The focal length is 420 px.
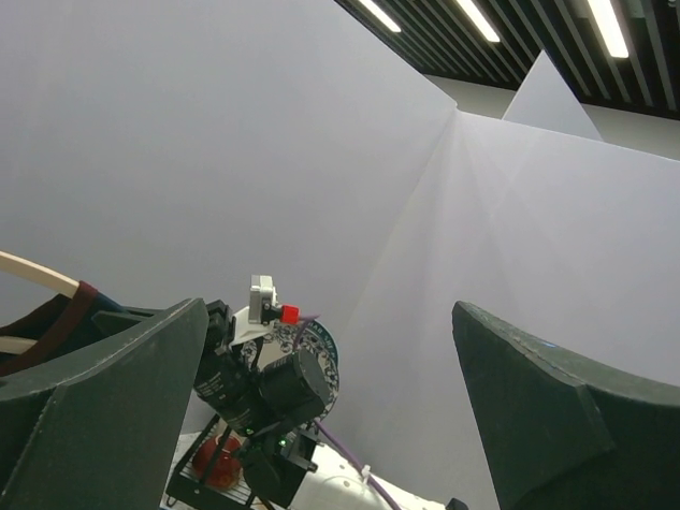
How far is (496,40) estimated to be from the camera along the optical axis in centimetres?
320.7

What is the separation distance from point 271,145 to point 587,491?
81.1cm

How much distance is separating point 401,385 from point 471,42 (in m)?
3.374

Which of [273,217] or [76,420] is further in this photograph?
[273,217]

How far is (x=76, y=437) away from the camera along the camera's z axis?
0.074 metres

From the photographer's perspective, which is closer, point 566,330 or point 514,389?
point 514,389

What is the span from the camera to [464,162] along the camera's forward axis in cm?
100.9

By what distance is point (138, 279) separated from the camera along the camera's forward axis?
2.529ft

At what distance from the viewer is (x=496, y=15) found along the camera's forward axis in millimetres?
2984

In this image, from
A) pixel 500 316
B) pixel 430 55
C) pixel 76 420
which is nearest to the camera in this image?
pixel 76 420

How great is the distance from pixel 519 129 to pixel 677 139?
3020 mm

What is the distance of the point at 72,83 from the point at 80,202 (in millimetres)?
179

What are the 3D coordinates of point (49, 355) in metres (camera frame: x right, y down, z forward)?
(-0.288, 0.100, 0.407)

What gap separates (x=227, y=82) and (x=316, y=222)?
362 mm

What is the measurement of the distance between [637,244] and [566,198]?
0.500ft

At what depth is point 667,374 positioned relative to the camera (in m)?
0.676

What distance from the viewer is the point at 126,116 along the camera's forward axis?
0.651 meters

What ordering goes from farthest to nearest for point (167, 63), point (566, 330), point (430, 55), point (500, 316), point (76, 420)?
point (430, 55) → point (500, 316) → point (566, 330) → point (167, 63) → point (76, 420)

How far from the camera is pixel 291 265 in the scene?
979 mm

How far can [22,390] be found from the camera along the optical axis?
2.68 inches

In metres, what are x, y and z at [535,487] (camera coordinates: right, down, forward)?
(0.042, 0.050, 0.090)

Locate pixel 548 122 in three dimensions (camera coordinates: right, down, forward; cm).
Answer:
(67.4, -42.7, 136.8)

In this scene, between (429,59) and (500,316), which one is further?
(429,59)
